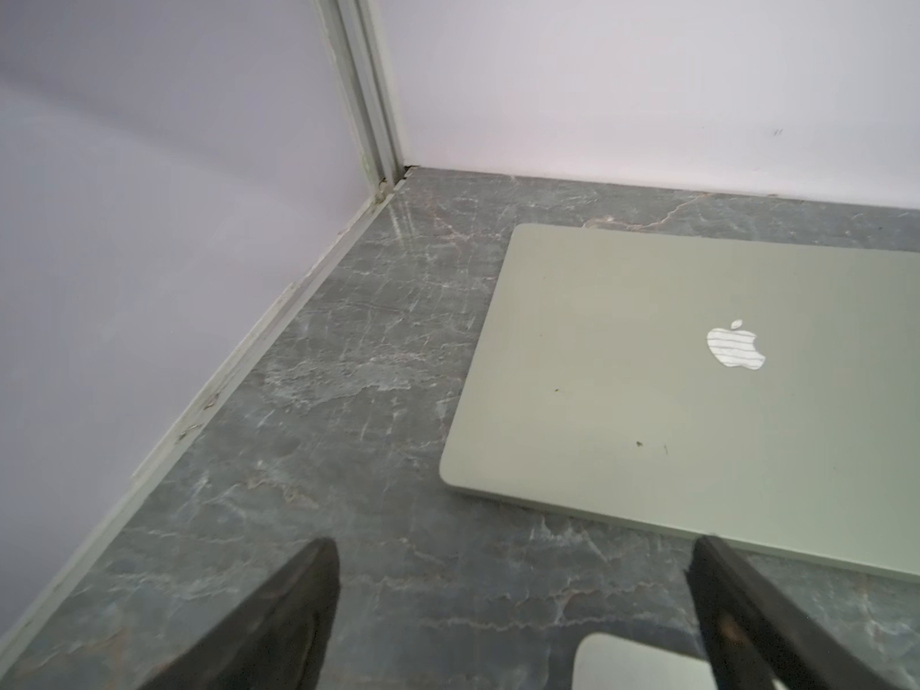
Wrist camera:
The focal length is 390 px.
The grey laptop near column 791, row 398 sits 21 cm from the camera.
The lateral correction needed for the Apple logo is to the right.
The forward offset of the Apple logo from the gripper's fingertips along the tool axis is 14 cm.
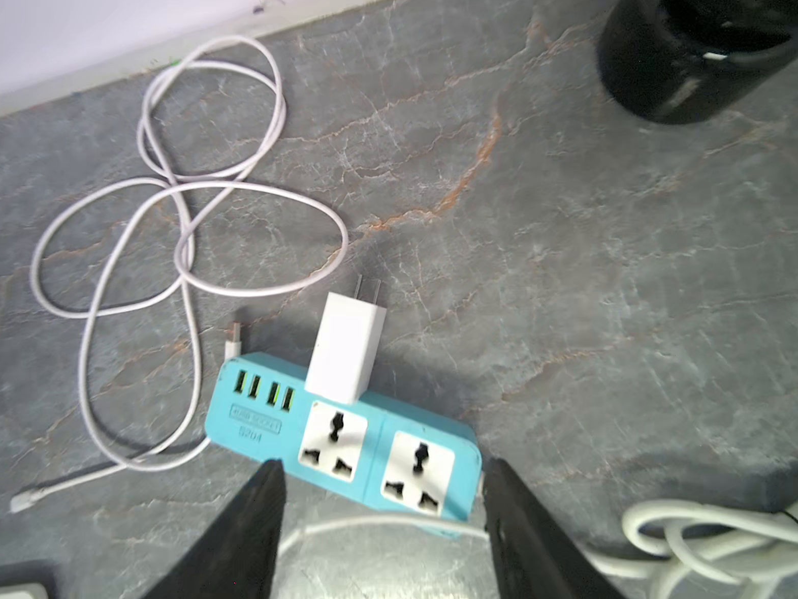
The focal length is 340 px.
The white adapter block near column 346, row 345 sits 18 cm from the camera.
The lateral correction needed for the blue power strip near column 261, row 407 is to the left.
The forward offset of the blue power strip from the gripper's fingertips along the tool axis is 9 cm.
